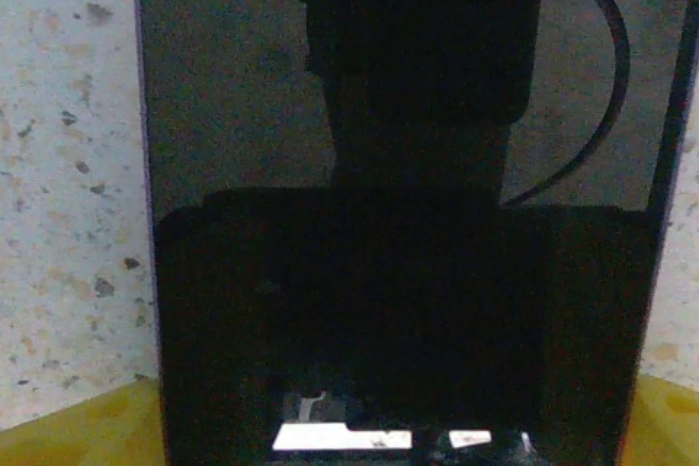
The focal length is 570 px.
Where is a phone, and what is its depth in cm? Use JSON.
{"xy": [419, 58], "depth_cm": 7.2}
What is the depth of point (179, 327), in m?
0.079
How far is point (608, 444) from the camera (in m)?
0.084
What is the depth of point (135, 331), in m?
0.093
